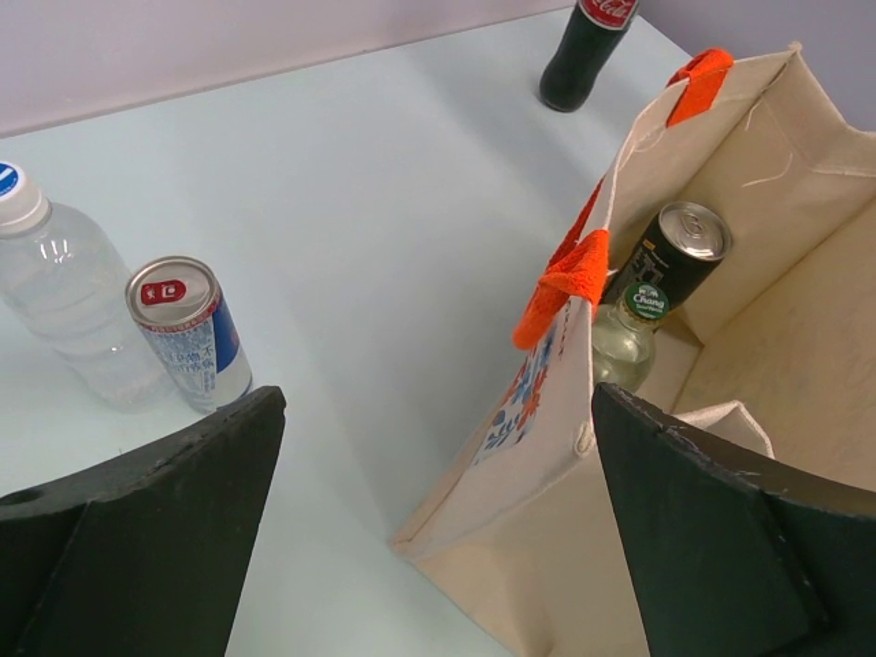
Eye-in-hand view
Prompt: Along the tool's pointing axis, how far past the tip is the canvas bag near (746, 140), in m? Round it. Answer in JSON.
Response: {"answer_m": 0.24}

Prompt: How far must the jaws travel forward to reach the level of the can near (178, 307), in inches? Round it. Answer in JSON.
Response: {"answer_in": 5}

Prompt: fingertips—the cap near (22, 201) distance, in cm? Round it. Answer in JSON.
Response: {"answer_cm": 24}

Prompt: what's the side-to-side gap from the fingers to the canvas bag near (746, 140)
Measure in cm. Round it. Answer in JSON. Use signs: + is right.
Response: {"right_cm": 20}

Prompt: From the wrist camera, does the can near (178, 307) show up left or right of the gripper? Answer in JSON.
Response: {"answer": "left"}

